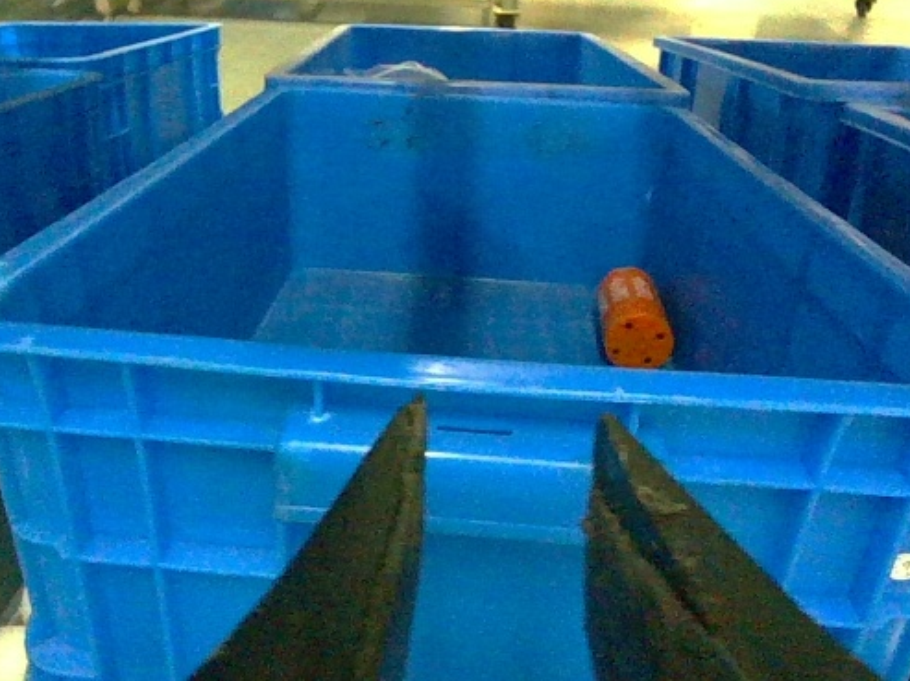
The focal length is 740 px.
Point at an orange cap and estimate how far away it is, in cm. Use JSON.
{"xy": [635, 329], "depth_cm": 49.4}
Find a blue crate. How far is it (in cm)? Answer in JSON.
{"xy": [181, 366], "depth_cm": 19.1}
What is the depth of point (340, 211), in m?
0.617
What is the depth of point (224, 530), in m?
0.222
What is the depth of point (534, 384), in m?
0.186
